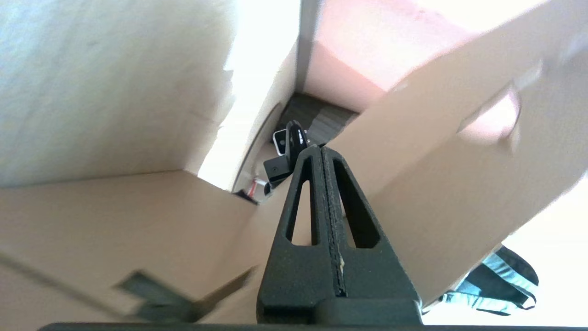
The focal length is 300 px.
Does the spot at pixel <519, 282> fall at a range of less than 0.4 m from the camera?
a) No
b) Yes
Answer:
a
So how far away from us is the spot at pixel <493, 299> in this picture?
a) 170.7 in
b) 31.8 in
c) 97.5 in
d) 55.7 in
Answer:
b
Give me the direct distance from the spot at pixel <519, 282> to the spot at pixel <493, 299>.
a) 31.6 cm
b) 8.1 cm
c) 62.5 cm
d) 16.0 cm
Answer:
b
